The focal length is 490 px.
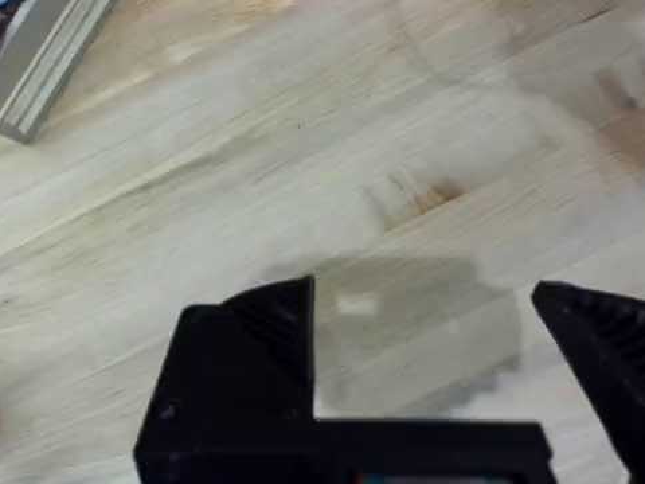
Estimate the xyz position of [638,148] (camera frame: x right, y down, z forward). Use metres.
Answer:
(0.268, -0.079, 0.419)

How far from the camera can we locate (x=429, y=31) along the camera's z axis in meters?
0.449

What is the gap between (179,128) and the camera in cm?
46.5

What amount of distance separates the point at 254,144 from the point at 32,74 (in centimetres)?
22.4

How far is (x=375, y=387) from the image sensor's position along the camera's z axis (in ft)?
1.374

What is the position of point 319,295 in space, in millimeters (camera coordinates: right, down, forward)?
(-3, 47, 431)

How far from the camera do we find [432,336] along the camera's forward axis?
1.375 ft

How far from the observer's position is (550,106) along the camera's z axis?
430mm

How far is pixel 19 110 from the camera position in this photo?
468 millimetres

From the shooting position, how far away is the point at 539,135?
16.86 inches

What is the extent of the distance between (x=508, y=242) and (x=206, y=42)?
1.106 ft

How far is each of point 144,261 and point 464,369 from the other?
30.1 centimetres

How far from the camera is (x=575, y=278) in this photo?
0.413m

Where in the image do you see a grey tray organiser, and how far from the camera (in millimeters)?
(12, 67), 456 millimeters

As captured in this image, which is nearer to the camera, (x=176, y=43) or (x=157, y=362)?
(x=157, y=362)

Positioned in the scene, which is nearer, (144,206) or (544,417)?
(544,417)

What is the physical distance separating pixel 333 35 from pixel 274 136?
10.9cm

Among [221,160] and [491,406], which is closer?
[491,406]
